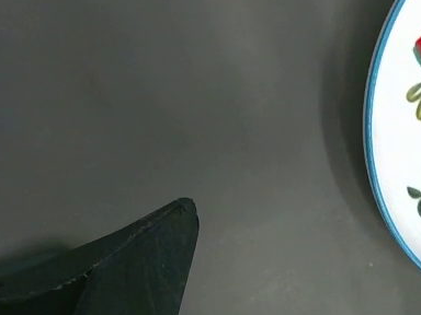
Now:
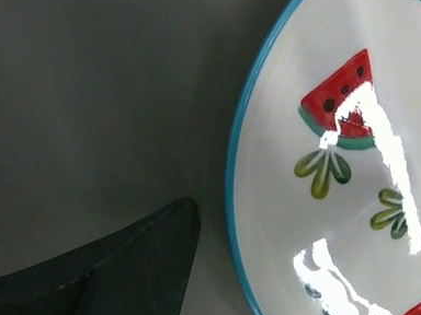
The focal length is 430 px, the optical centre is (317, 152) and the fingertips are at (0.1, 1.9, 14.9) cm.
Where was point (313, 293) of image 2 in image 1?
[411, 194]
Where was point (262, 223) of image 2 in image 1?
[382, 134]
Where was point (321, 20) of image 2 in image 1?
out of view
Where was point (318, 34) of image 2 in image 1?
out of view
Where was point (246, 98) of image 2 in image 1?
[384, 37]
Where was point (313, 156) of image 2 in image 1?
[419, 87]
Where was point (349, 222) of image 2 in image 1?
out of view
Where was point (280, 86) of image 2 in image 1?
[401, 31]
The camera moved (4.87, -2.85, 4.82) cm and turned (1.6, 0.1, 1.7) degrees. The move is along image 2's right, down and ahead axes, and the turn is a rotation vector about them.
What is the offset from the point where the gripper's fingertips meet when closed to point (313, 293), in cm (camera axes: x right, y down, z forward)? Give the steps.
Same point in image 1: (411, 194)
Lens distortion: small
Corrected for the turn = (411, 194) rotated by (-1.6, -0.1, -1.7) degrees = (412, 203)
Parallax in x = 412 - 313 = 99 px
Pixels from centre = 412 - 317 = 95 px
Depth = (focal length * move right - pixels from centre * move ahead) / parallax = (430 * 4.87 - 95 * 4.82) / 99 = (2094.1 - 457.9) / 99 = 1636.2 / 99 = 16.5 cm
Right of the camera = (x - centre x) * depth / focal length = (313 - 317) * 16.5 / 430 = -0.2 cm
Down from the camera = (y - centre y) * depth / focal length = (293 - 152) * 16.5 / 430 = 5.4 cm
Offset = (right, down, depth) - fingertips = (-0.2, 5.4, 16.5) - (0.1, 1.9, 14.9) = (-0.3, 3.5, 1.6) cm
Would closing now pinch that exact spot? no
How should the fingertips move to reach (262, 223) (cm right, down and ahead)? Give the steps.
Same point in image 1: (382, 134)
Lens distortion: small
Corrected for the turn = (382, 134) rotated by (-1.6, -0.1, -1.7) degrees = (381, 144)
Parallax in x = 381 - 262 = 119 px
Pixels from centre = 381 - 317 = 64 px
Depth = (focal length * move right - pixels from centre * move ahead) / parallax = (430 * 4.87 - 64 * 4.82) / 119 = (2094.1 - 308.48) / 119 = 1785.62 / 119 = 15.0 cm
Right of the camera = (x - centre x) * depth / focal length = (262 - 317) * 15.0 / 430 = -1.9 cm
Down from the camera = (y - centre y) * depth / focal length = (223 - 152) * 15.0 / 430 = 2.5 cm
Offset = (right, down, depth) - fingertips = (-1.9, 2.5, 15.0) - (0.1, 1.9, 14.9) = (-2.0, 0.6, 0.1) cm
Would closing now pinch that exact spot? maybe
